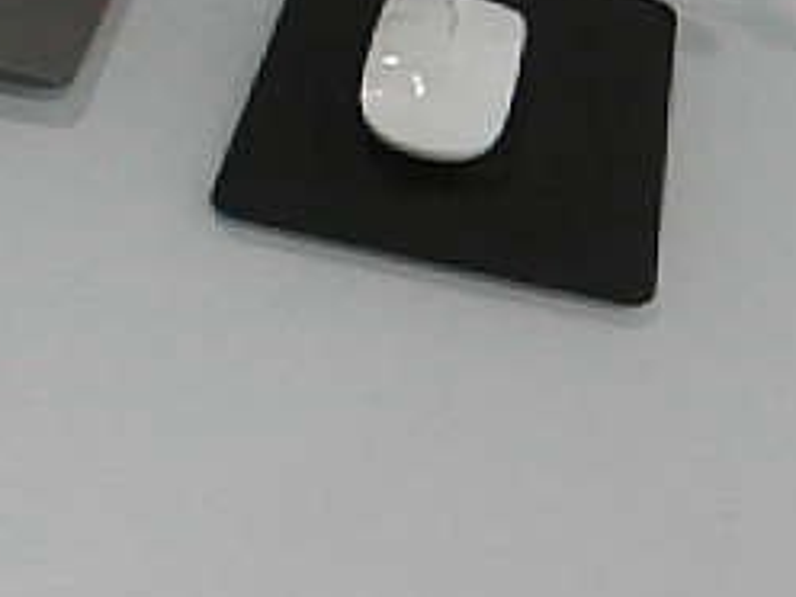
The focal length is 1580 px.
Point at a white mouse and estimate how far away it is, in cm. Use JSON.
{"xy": [447, 49], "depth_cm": 61.6}
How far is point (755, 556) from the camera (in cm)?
50.1
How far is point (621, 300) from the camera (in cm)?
56.8
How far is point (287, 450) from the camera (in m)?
0.497
